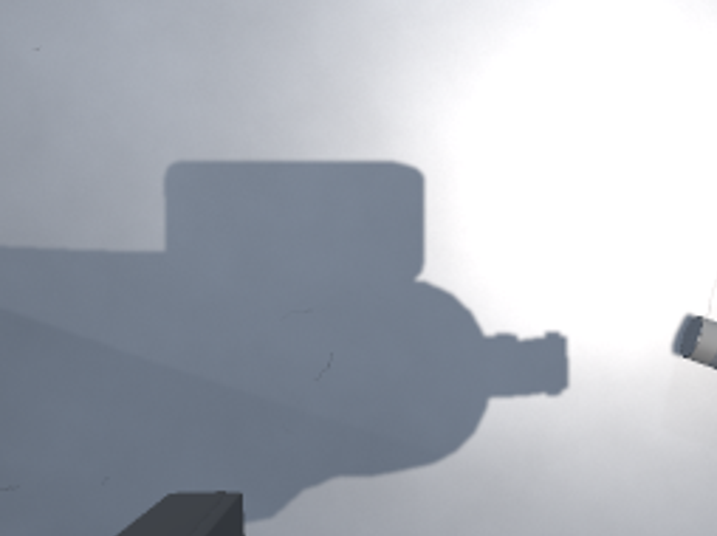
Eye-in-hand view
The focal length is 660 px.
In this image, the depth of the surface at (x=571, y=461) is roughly 21.4 cm.
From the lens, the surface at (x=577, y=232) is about 20.6 cm away.
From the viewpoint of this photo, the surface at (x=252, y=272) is 22.5 cm away.
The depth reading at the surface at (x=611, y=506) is 21.3 cm.
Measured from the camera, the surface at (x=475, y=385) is 21.7 cm away.
